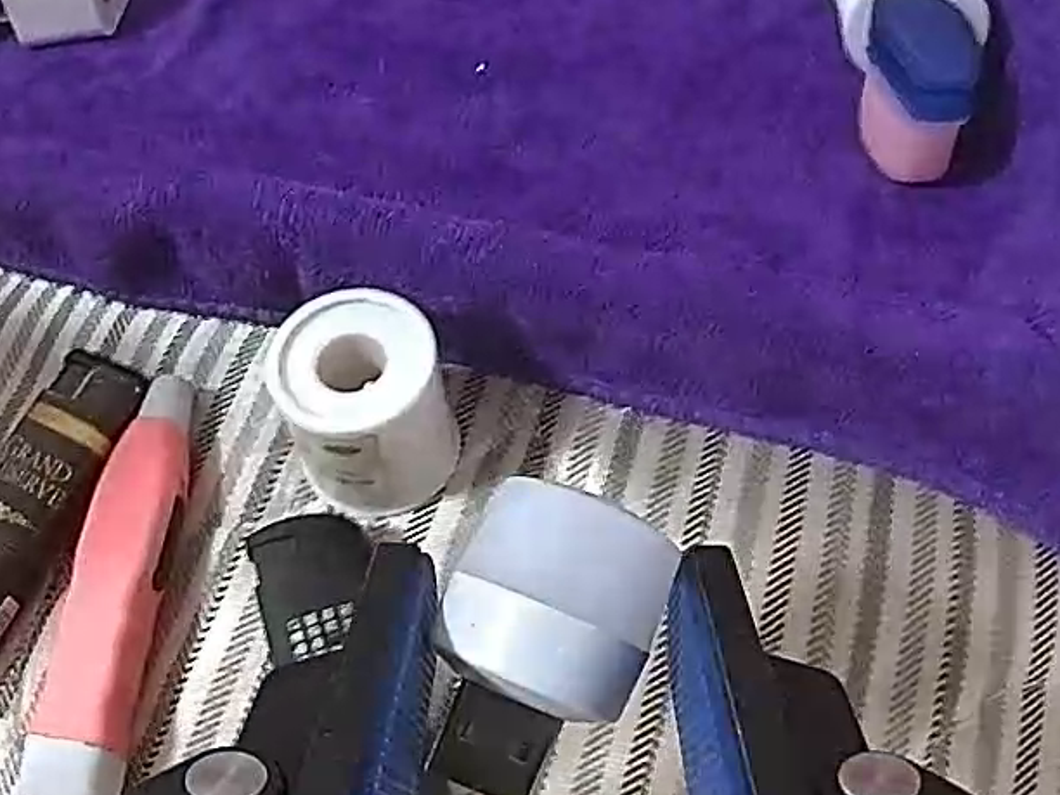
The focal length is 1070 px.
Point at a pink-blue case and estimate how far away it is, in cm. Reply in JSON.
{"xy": [917, 97], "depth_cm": 20.7}
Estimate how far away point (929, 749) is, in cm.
15.5
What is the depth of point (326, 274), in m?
0.186
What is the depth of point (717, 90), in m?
0.251
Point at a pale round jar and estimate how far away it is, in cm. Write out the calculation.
Location: (556, 589)
Edges: (510, 702), (595, 497)
Size in the image = sqrt((595 - 510)**2 + (702 - 497)**2) = 222 px
Real size ~ 2.4 cm
Distance from the camera = focal length * real size / size in the image = 1070 * 2.4 / 222 = 11.6 cm
